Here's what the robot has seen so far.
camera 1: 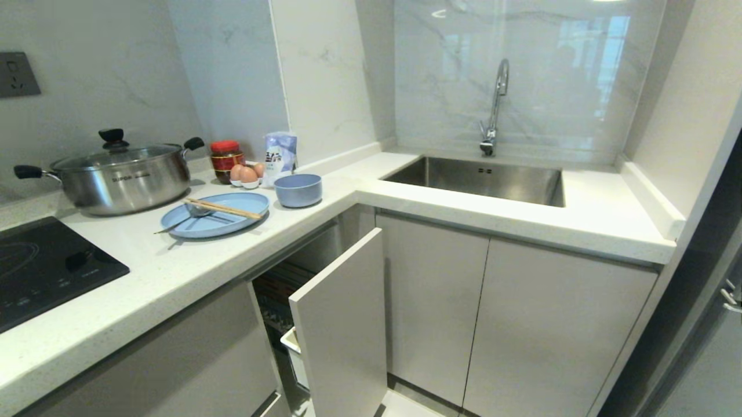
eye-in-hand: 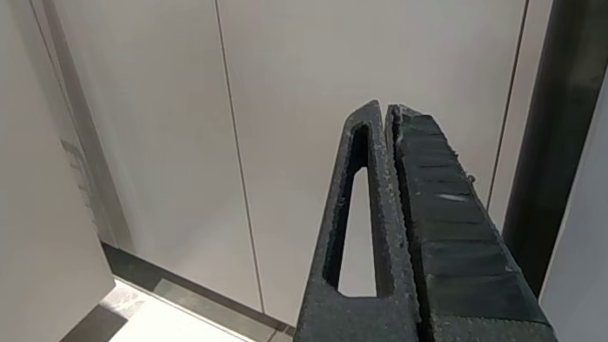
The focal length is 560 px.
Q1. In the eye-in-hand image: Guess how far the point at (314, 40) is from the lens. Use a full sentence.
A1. The camera is separated from the point at (314, 40) by 55 centimetres.

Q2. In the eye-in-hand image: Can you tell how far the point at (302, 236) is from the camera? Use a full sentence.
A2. The distance from the camera to the point at (302, 236) comes out to 76 centimetres.

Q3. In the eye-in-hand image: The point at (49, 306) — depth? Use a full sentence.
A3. The image puts the point at (49, 306) at a depth of 87 centimetres.

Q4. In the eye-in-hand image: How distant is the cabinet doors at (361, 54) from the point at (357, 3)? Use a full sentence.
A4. Between the point at (357, 3) and the cabinet doors at (361, 54), the distance is 5 centimetres.

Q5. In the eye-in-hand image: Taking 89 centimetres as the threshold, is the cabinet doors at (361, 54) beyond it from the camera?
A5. No

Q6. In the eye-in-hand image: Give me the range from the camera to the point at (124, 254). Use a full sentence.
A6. Measured from the camera, the point at (124, 254) is 114 centimetres away.

